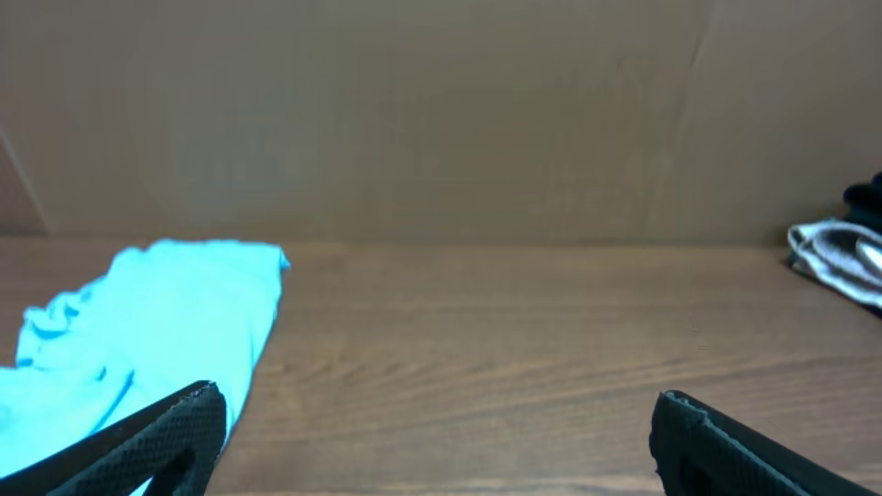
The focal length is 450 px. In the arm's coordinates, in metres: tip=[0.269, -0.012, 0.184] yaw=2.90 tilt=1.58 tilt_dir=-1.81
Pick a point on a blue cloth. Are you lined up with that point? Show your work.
Blue cloth: at (163, 325)
Going straight down, the gripper lands: below the image
Gap right in the image: about -0.240 m
Gap up in the image: about 0.261 m
Image right, in the arm's axes = (cos(yaw), sin(yaw)) = (cos(2.90), sin(2.90)) = (-0.971, 0.239)
Image up, in the arm's axes = (-sin(yaw), cos(yaw)) = (-0.239, -0.971)
Move = gap right * image right + gap up * image up = -0.240 * (-0.971, 0.239) + 0.261 * (-0.239, -0.971) = (0.171, -0.311) m
New position = tip + move = (0.269, -0.012) + (0.171, -0.311) = (0.440, -0.323) m
Length of the move = sqrt(0.171^2 + (-0.311)^2) = 0.355 m
Lined up (within 0.02 m)? 0.355 >= 0.02, so no
